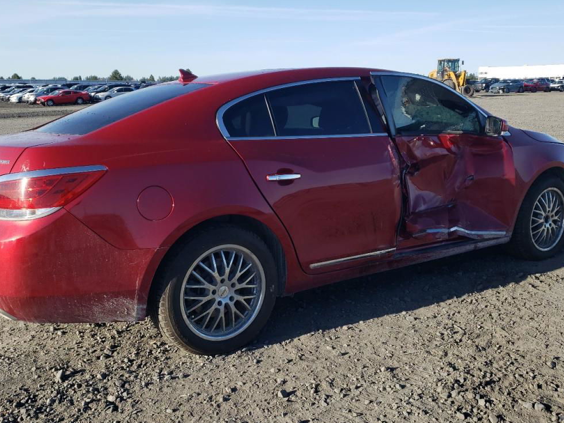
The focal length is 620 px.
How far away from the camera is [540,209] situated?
17.9 feet

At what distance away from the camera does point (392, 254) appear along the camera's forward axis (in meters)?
4.50

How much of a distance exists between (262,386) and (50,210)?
147 centimetres

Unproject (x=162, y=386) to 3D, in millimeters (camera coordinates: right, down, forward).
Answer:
(-650, 953, 3392)

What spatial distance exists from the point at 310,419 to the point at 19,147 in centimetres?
213

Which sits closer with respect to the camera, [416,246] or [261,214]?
[261,214]

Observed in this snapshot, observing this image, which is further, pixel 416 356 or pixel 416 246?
pixel 416 246

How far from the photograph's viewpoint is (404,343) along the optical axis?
3.88m

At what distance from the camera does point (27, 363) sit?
3.68 m

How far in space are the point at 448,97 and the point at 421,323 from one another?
6.60 ft

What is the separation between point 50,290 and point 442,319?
253 centimetres

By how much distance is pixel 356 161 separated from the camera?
13.8 ft

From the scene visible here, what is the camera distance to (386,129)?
177 inches

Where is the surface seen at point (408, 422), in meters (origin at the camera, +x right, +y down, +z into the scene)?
(0.61, 1.01, 3.00)

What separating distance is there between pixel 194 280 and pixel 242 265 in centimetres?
32

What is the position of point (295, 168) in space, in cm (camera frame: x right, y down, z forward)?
(8, -27, 393)

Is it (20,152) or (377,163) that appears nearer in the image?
(20,152)

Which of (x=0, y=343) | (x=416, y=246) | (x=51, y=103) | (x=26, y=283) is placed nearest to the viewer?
(x=26, y=283)

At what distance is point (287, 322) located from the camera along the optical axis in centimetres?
426

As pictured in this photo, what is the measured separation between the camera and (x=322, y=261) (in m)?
4.15

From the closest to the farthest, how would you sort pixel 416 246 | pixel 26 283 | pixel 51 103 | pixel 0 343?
pixel 26 283 → pixel 0 343 → pixel 416 246 → pixel 51 103

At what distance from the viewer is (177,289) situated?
3.56 meters

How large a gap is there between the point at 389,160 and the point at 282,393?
1.87m
